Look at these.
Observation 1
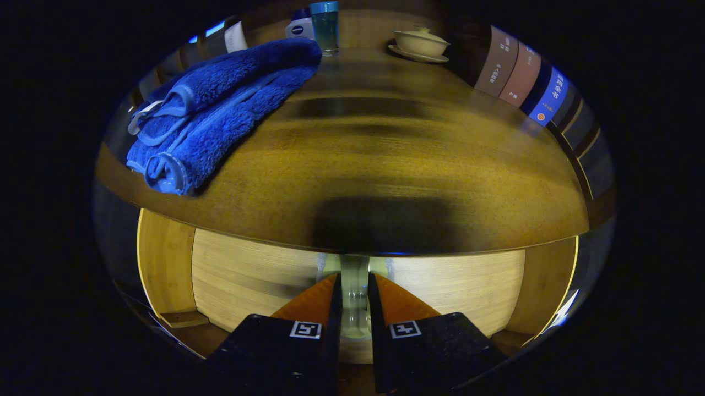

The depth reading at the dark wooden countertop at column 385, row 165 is 8.1 centimeters.
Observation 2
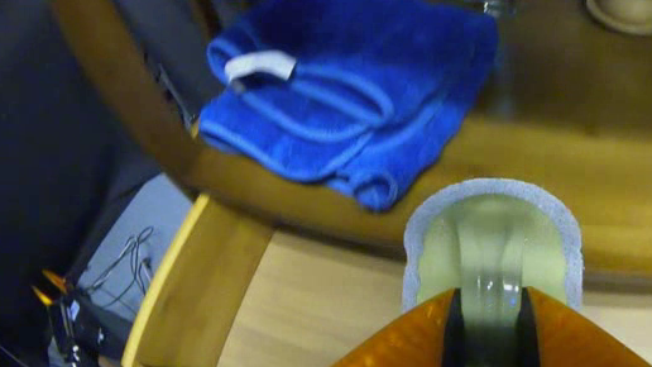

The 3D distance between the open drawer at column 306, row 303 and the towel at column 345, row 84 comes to 21.9 centimeters.
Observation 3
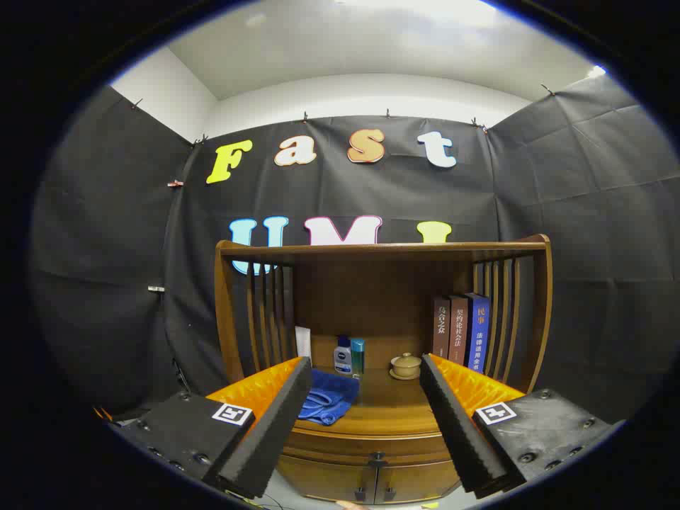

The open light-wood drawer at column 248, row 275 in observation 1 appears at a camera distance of 16.8 centimeters.
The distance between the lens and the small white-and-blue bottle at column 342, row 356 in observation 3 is 58.7 centimeters.
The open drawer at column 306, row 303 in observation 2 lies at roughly 35.4 centimeters from the camera.
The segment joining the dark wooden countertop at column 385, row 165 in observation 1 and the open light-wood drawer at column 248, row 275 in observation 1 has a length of 20.1 centimeters.
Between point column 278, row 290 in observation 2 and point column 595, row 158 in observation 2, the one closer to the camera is point column 595, row 158 in observation 2.
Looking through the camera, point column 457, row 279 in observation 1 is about 16.4 centimeters away.
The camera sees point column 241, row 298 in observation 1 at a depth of 15.8 centimeters.
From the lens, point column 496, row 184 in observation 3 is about 97.1 centimeters away.
